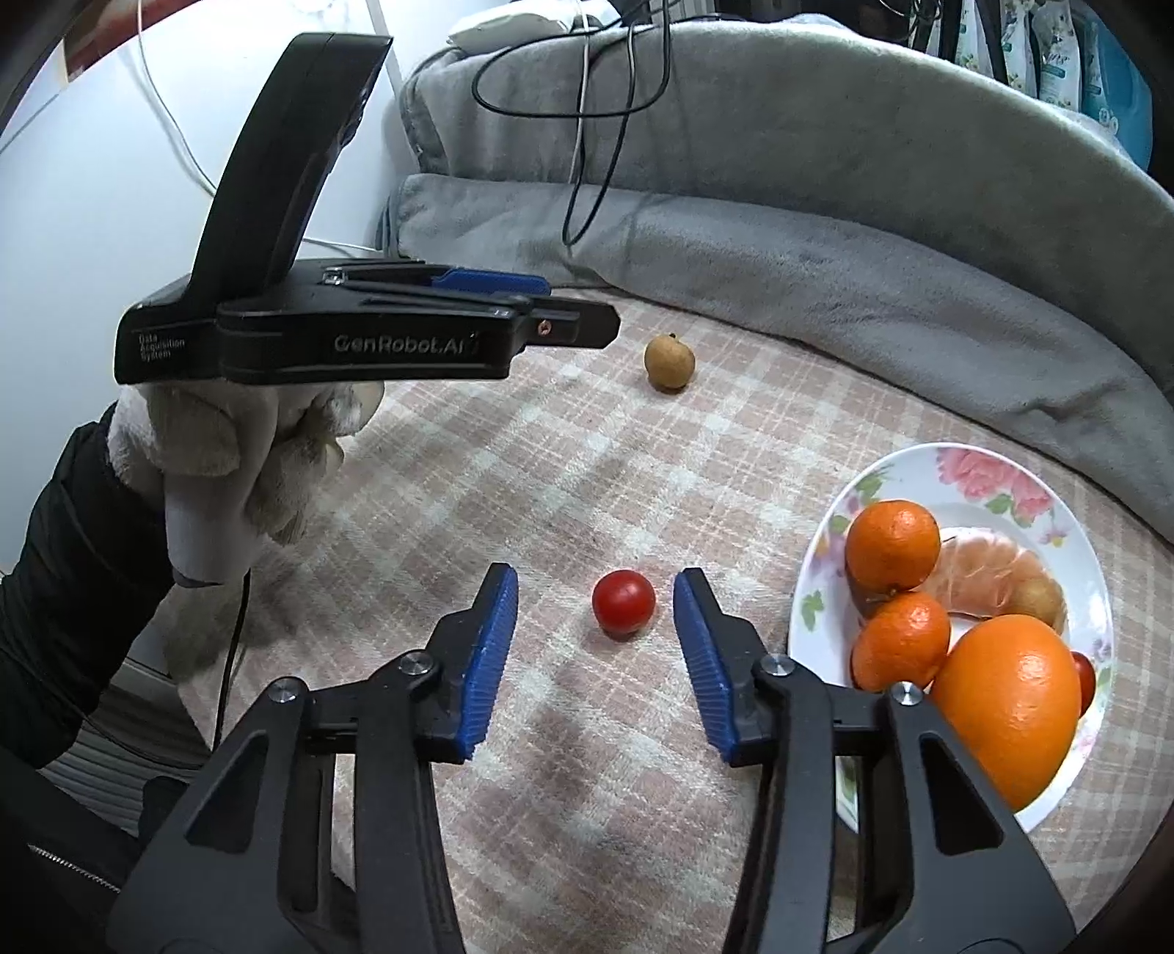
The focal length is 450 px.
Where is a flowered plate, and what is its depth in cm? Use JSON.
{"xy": [947, 470], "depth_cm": 15.9}
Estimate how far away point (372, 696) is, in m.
0.066
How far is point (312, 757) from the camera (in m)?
0.057
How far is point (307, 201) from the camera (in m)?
0.090
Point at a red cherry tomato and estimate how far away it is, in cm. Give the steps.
Location: (622, 602)
Opposite edges: (596, 621), (651, 584)
Span in the image = √((651 − 596)² + (621 − 584)²) = 66 px
Actual span ≈ 2.6 cm
Depth = focal length × actual span ÷ span in the image = 450 × 2.6 ÷ 66 = 17.7 cm
